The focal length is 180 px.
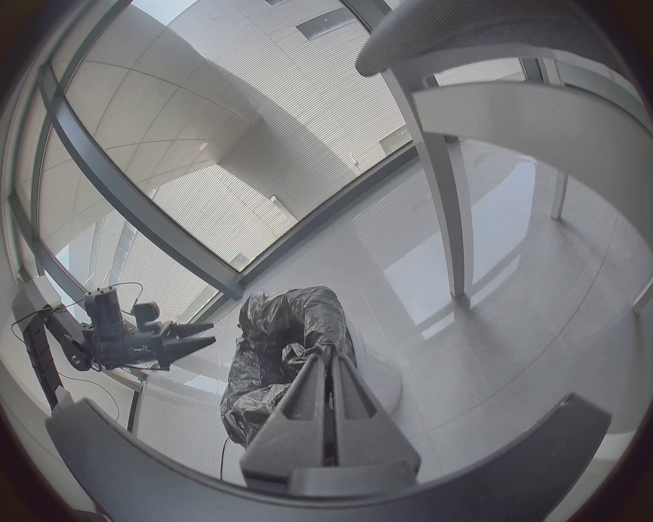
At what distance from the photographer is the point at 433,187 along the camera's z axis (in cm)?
19.5

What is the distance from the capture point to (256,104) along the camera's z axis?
0.550 meters

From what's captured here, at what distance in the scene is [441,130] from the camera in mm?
114

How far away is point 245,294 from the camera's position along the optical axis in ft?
3.162
